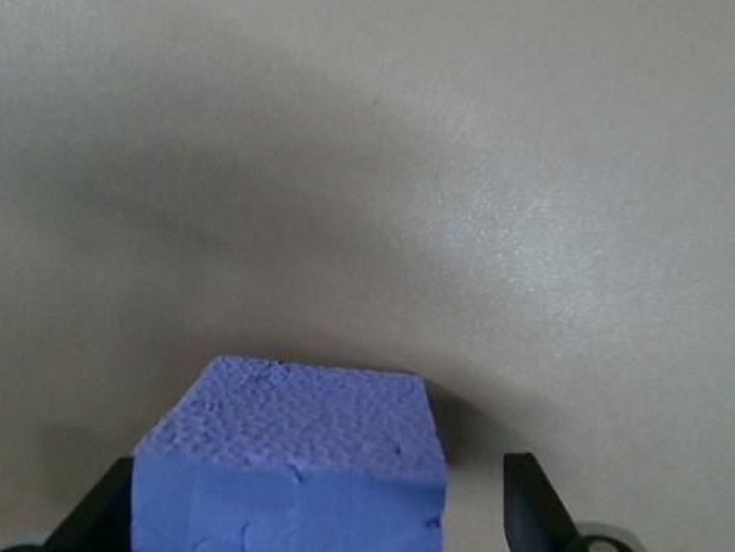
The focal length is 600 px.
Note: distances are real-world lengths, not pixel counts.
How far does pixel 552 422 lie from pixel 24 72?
0.571 feet

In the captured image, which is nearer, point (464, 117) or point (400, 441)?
point (400, 441)

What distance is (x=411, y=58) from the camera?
15.7cm

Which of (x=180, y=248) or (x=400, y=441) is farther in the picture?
(x=180, y=248)

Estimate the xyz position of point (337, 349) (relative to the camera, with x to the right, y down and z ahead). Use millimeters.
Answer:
(-8, 20, 168)

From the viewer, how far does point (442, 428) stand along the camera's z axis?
0.561 feet

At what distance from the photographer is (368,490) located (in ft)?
0.355

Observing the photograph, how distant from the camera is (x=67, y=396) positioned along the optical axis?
0.557 ft

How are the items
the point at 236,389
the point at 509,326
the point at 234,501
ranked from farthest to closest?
the point at 509,326 → the point at 236,389 → the point at 234,501

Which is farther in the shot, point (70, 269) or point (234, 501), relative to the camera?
point (70, 269)

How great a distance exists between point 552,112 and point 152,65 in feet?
0.355

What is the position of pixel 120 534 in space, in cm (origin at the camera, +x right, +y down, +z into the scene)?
(-5.4, 5.6, 13.3)

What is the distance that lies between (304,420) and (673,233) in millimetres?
111

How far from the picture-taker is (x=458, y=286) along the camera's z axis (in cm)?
16.5

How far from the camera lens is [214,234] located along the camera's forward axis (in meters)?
0.164

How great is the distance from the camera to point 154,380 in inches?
6.65

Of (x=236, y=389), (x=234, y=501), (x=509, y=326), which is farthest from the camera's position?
(x=509, y=326)

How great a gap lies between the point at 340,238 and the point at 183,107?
55 mm

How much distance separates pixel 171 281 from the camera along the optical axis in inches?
6.51

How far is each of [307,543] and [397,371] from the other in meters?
0.066

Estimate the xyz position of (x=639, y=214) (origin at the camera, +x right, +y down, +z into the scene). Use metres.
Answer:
(0.074, -0.017, 0.163)

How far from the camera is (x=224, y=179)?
6.36 inches

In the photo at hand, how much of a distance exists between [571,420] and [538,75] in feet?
0.315
